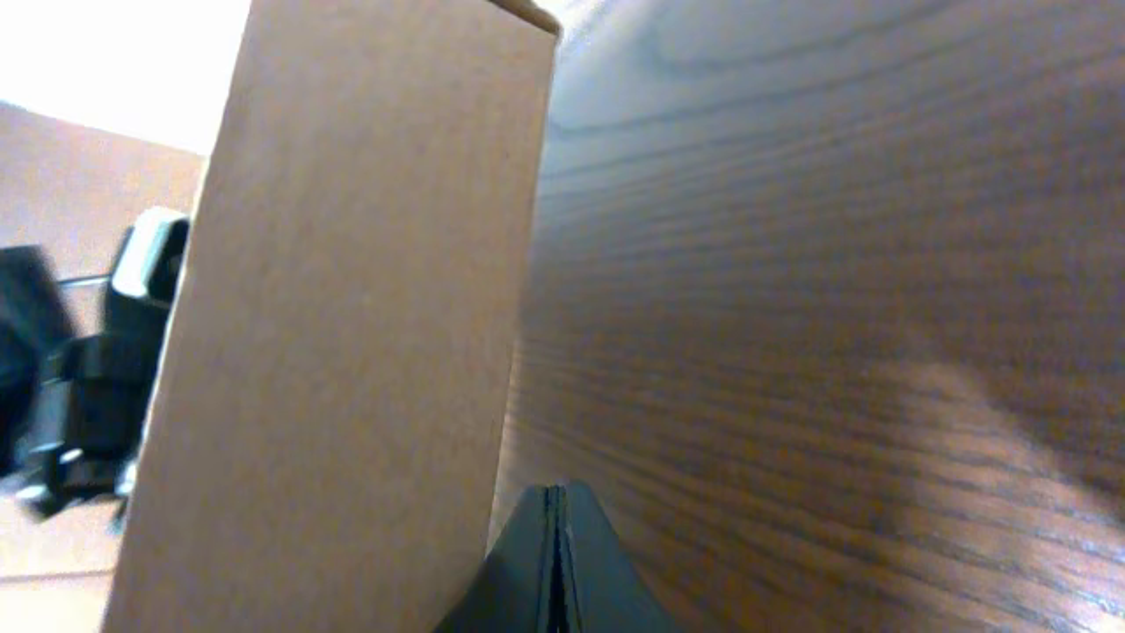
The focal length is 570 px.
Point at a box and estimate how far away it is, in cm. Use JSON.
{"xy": [310, 509], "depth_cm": 7.1}
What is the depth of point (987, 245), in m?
0.115
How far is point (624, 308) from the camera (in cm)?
21.1
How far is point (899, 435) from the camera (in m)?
0.124
